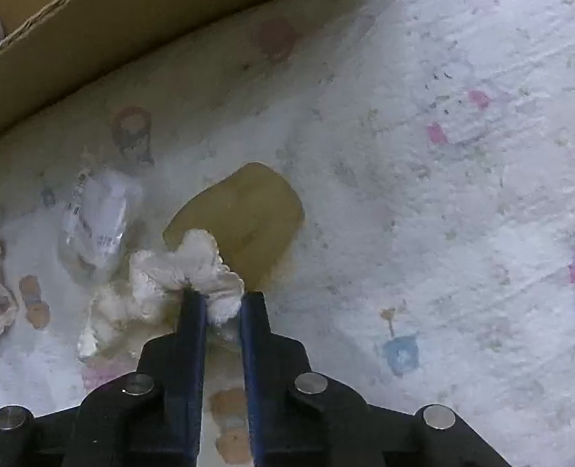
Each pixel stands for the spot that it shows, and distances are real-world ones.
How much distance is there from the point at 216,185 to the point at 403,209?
61mm

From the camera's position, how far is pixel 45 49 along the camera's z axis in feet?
0.292

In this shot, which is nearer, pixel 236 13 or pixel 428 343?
pixel 428 343

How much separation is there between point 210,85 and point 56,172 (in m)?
0.087

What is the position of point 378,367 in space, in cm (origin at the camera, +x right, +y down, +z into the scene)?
(2.7, 3.9, 11.4)

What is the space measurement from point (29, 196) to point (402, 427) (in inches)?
7.45

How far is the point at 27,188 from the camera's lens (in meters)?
0.175

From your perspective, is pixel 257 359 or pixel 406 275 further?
pixel 406 275

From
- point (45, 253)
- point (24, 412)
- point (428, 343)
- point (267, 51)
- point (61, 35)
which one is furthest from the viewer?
point (45, 253)

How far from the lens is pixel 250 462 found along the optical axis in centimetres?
12.5

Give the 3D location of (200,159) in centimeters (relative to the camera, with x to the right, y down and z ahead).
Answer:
(-3.1, -2.7, 14.5)

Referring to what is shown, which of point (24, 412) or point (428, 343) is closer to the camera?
point (24, 412)

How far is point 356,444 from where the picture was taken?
66 millimetres

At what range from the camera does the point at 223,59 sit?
0.472ft

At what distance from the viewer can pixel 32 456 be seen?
5.9 centimetres

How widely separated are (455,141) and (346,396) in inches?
2.89

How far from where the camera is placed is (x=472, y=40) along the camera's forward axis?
0.104 m

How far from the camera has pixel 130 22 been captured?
10.2 centimetres

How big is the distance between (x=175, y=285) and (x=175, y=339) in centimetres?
2.7

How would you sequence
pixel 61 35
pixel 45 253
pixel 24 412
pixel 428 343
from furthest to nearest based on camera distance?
pixel 45 253 → pixel 428 343 → pixel 61 35 → pixel 24 412

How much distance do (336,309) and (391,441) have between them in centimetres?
5.5

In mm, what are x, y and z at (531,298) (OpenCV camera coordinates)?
(66, 18, 96)

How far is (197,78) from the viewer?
0.147 m
